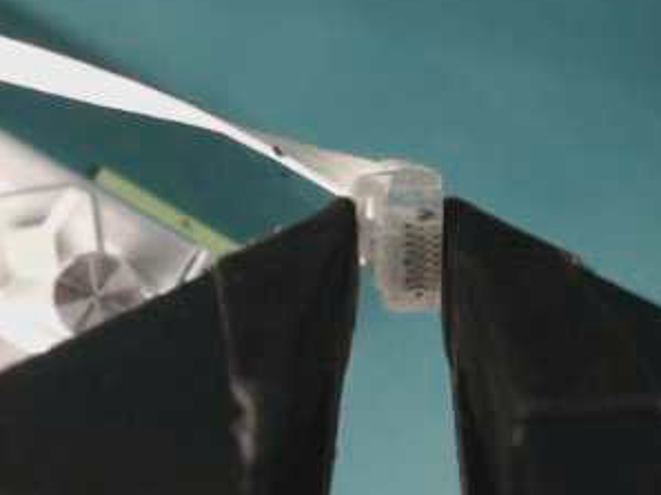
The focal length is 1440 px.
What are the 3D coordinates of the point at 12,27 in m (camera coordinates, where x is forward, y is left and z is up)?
(0.276, 0.060, 0.042)

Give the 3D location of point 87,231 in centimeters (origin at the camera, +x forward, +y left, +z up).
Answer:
(23.8, 4.0, 0.3)

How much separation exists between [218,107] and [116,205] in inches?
1.63

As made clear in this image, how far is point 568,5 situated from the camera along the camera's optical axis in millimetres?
280

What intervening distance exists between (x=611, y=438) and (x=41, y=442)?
0.033m

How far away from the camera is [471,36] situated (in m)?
0.279

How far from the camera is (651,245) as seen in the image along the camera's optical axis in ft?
0.910

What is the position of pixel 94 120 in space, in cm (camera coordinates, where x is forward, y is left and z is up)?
(27.5, 4.5, 2.4)

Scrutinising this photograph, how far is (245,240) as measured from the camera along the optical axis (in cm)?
27.5

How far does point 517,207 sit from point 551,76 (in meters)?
0.027

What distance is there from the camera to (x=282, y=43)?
27.8 cm

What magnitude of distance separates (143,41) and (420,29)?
5.3cm

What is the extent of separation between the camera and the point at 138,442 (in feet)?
0.275

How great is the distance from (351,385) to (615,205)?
0.062 m

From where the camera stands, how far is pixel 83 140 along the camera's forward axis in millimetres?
275

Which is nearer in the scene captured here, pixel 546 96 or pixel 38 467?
pixel 38 467

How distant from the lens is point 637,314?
0.105 m

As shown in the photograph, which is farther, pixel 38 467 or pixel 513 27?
pixel 513 27

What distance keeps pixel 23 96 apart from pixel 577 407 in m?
0.204

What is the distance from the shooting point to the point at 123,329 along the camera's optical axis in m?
0.100
